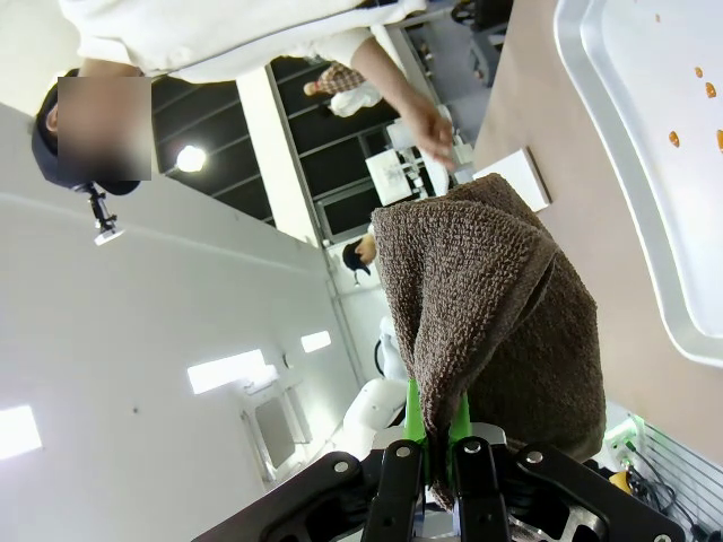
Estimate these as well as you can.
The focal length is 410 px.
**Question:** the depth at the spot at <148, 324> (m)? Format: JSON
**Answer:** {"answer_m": 2.18}

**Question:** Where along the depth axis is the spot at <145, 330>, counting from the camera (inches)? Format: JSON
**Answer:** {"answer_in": 84}

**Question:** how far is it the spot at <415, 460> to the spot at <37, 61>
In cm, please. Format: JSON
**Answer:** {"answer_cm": 322}

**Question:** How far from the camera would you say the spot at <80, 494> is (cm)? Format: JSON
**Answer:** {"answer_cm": 129}

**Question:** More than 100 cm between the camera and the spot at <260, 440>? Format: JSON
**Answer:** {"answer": true}

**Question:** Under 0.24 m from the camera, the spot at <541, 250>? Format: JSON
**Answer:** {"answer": true}

